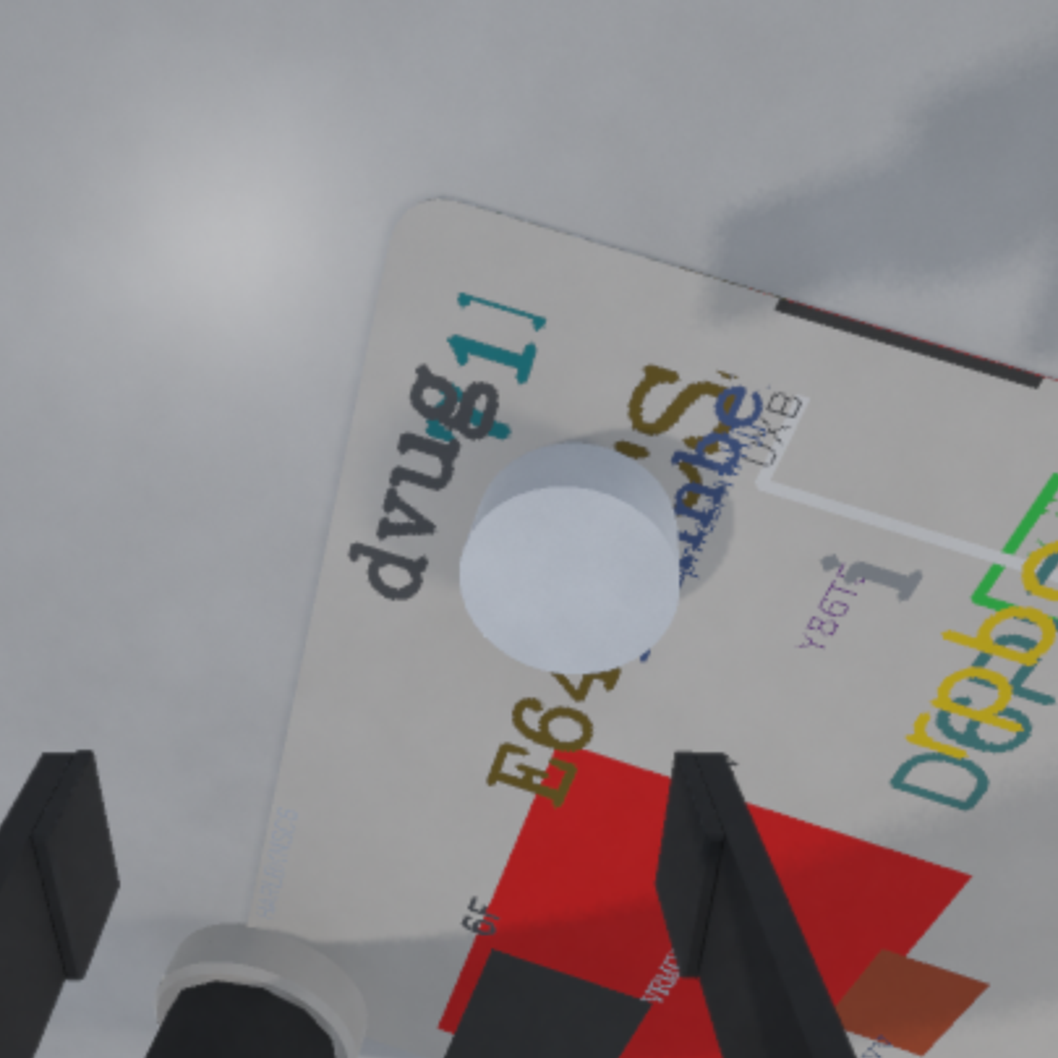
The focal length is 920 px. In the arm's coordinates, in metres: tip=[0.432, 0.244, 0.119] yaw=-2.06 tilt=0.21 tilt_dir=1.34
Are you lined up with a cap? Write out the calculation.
Cap: at (573, 560)
Spot straight below the gripper: (526, 399)
Error right in the picture ≈ 0.017 m
Error up in the picture ≈ -0.032 m
Picture right, in the arm's axes = (cos(yaw), sin(yaw)) = (cos(-2.06), sin(-2.06)) = (-0.470, -0.883)
Picture up, in the arm's axes = (-sin(yaw), cos(yaw)) = (0.883, -0.470)
Move = error right × picture right + error up × picture up = 0.017 × (-0.470, -0.883) + (-0.032) × (0.883, -0.470) = (-0.036, 0.000) m
Goal = tip + move = (0.432, 0.244) + (-0.036, 0.000) = (0.396, 0.244) m
Length of the move = √((-0.036)² + 0.000²) = 0.036 m
Lined up (within 0.02 m)? 0.036 ≥ 0.02, so no
